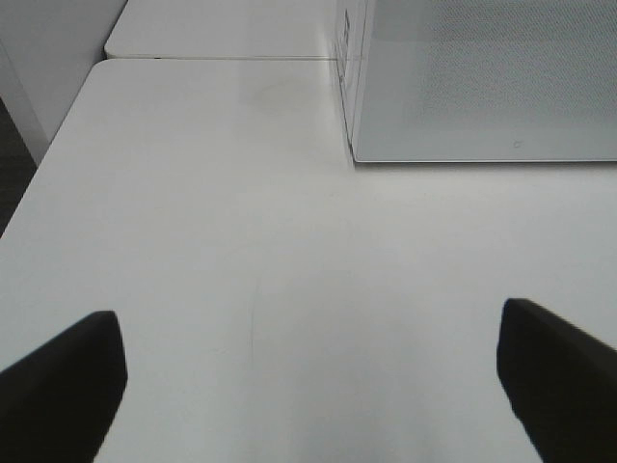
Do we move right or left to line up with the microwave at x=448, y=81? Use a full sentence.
With respect to the fingers, the microwave at x=448, y=81 is located on the right.
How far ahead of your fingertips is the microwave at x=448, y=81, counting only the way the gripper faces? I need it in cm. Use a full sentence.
Ignoring sideways offset, the microwave at x=448, y=81 is ahead of the fingertips along the approach axis by 36.0 centimetres.
